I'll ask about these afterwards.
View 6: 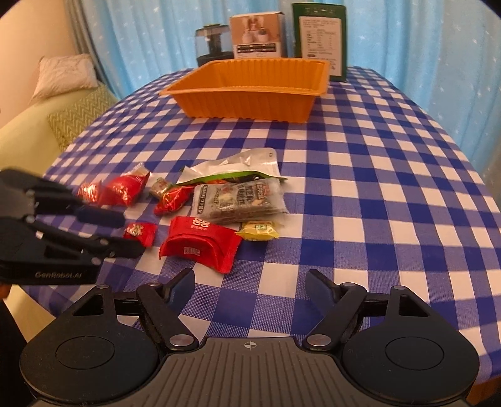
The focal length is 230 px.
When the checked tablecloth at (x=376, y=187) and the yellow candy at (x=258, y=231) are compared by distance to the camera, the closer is the yellow candy.
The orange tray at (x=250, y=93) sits 30.3 centimeters from the camera.
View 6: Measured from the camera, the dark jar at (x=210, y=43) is 56.9 centimeters away.
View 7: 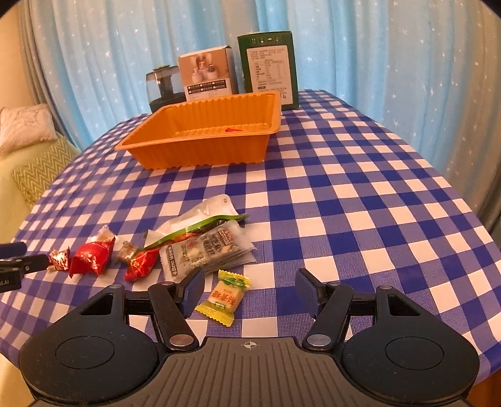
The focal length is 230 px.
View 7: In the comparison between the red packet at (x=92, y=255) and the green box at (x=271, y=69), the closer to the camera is the red packet.
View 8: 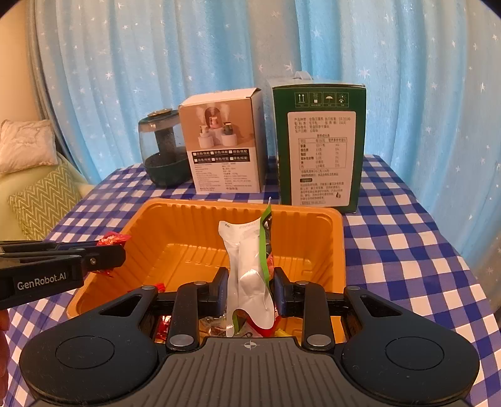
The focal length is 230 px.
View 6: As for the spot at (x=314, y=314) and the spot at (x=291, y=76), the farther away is the spot at (x=291, y=76).
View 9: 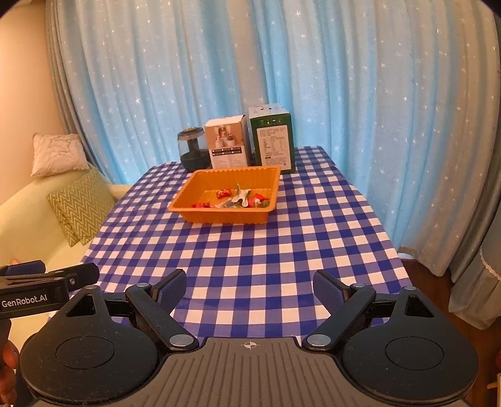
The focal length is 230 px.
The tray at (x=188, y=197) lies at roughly 65.0 centimeters from the camera.
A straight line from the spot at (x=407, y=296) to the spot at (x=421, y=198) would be 124.4 centimeters long.
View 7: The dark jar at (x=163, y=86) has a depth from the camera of 60.5 centimeters.
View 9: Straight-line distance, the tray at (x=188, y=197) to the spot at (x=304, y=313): 45.0 centimeters.
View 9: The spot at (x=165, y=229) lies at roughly 61.4 centimeters from the camera.
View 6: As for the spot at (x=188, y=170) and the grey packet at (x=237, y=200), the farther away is the spot at (x=188, y=170).
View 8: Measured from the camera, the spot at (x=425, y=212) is 33.2 centimeters away.
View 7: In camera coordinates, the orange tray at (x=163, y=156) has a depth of 35.4 centimeters.
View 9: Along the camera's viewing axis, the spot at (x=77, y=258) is 105.3 centimeters out.
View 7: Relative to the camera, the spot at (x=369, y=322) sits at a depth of 14.1 centimeters.
